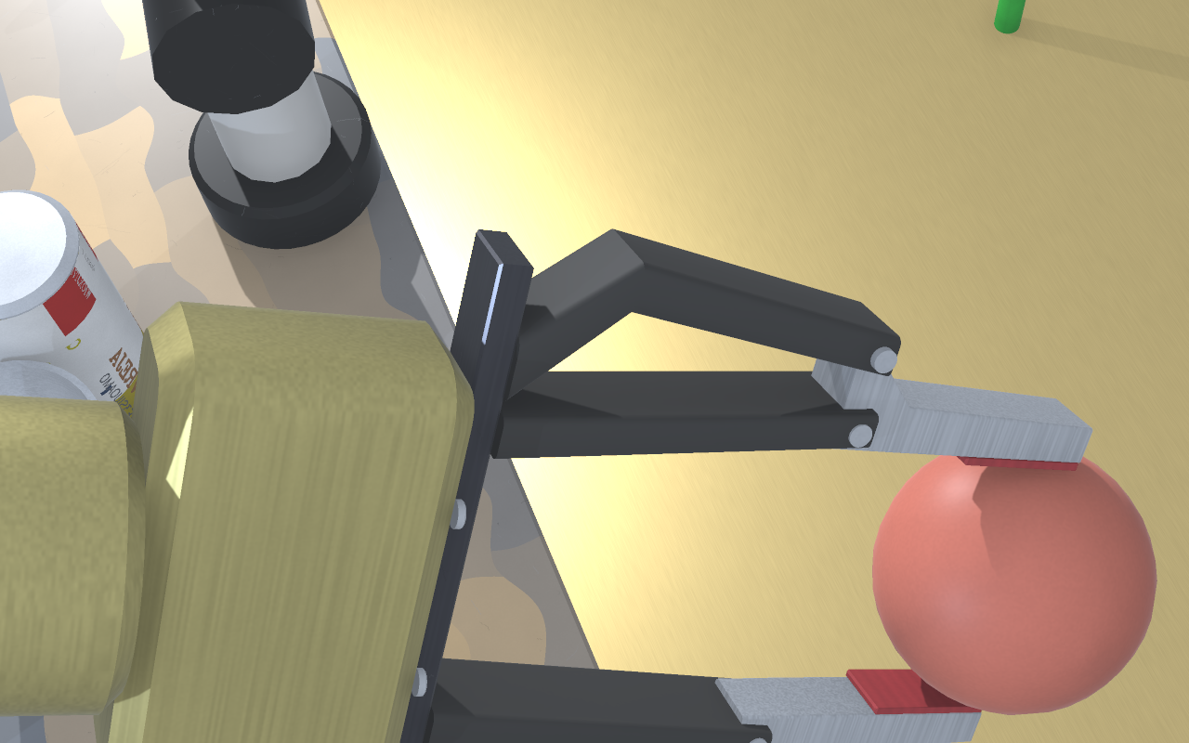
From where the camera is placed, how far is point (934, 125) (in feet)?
5.845

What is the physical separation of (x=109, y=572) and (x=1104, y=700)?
1.357m

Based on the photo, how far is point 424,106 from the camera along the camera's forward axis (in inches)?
72.46

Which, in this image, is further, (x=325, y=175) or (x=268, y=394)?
(x=325, y=175)

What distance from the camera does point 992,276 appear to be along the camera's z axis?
168.8 centimetres

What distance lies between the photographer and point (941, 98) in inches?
70.78

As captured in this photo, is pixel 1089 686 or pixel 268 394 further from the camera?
pixel 1089 686

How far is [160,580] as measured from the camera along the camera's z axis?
0.856 ft

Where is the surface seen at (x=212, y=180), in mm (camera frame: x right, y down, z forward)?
(-190, -95, 828)

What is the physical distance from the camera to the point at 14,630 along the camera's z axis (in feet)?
0.802

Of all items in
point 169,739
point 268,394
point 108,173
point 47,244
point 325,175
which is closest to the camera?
point 268,394

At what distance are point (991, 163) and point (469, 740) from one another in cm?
154.2

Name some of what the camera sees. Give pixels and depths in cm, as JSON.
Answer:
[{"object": "can", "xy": [62, 300], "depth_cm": 71.1}]

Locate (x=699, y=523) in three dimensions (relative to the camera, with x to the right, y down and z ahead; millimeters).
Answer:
(99, 144, 1581)

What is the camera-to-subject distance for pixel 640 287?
0.273 metres

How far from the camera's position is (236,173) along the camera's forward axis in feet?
2.722

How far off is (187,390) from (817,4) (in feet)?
5.588

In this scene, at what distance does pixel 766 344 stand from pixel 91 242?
643 mm
